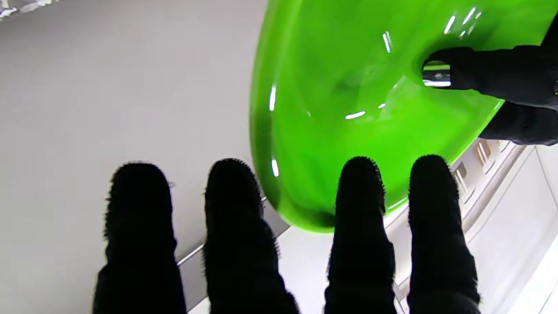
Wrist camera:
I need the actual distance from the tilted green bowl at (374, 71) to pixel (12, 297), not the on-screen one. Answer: 0.410 metres
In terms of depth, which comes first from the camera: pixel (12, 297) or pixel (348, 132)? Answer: pixel (348, 132)
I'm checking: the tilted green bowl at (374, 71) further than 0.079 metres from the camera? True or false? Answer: true
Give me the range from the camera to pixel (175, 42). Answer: 0.441 metres
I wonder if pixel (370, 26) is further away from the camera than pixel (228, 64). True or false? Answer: false
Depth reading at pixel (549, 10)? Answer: 0.178 metres
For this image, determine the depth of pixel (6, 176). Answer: 0.394 metres
